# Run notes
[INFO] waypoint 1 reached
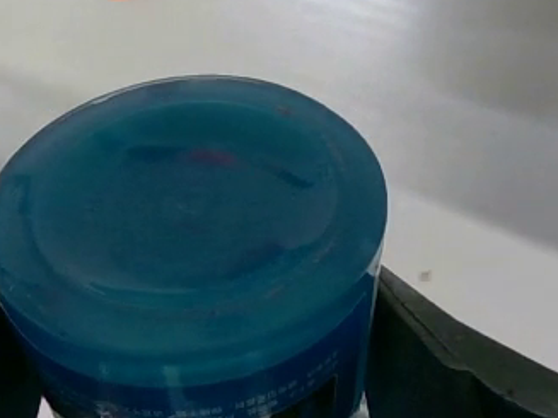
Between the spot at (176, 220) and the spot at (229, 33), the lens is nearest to the spot at (176, 220).
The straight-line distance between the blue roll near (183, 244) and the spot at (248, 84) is 4.1 centimetres.
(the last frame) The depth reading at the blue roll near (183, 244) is 10.0 centimetres.
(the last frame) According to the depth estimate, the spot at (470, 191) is 20.4 centimetres from the camera.
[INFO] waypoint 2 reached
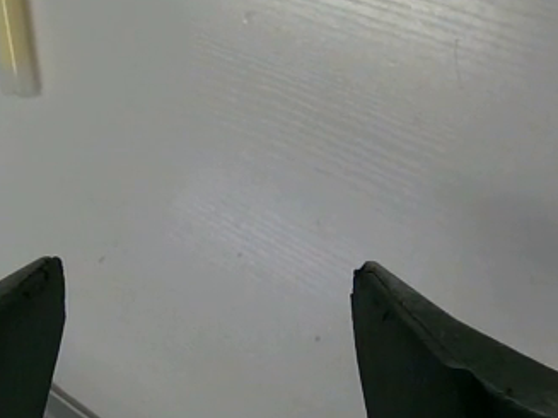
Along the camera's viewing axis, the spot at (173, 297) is 39.1 centimetres out.
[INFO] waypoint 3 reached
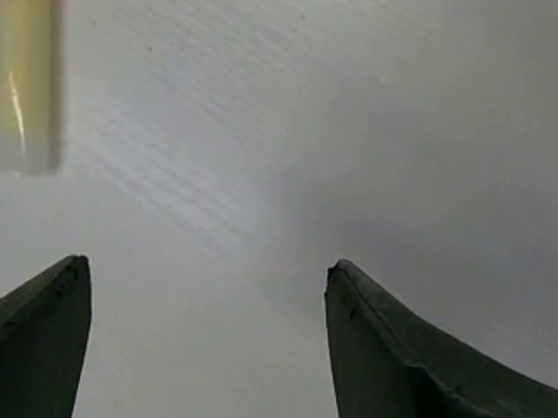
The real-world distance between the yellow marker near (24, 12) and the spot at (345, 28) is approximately 11.8 centimetres.
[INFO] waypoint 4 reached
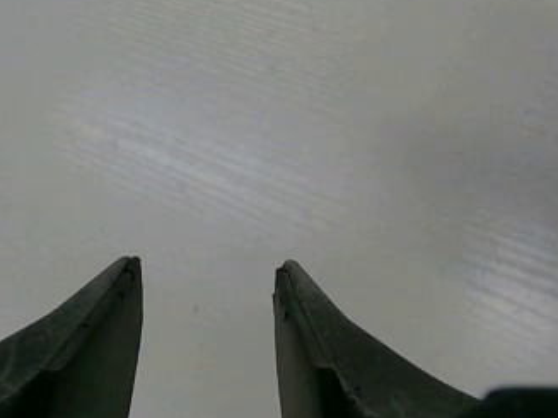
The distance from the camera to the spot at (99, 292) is 11.9 centimetres.
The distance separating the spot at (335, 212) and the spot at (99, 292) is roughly 17.2 centimetres.
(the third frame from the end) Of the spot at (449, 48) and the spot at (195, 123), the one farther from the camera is the spot at (195, 123).
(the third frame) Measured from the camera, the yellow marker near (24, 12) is 23.9 centimetres away.
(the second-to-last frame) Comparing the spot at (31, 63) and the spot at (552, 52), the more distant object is the spot at (31, 63).
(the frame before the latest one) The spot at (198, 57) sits 24.2 centimetres from the camera.
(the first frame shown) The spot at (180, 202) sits 10.6 centimetres from the camera.
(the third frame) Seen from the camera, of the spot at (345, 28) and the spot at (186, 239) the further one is the spot at (186, 239).
